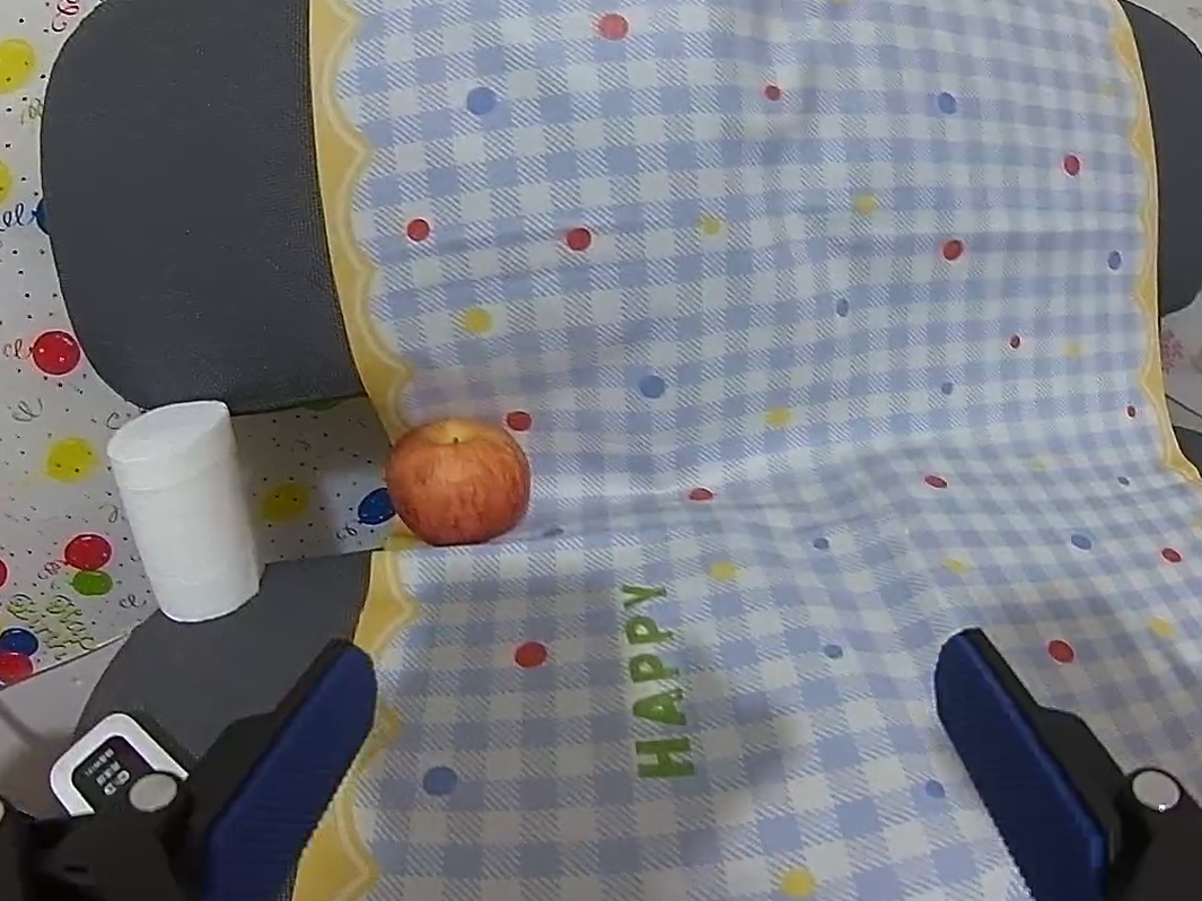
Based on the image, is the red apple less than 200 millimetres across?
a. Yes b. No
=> a
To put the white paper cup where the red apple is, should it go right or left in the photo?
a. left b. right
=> b
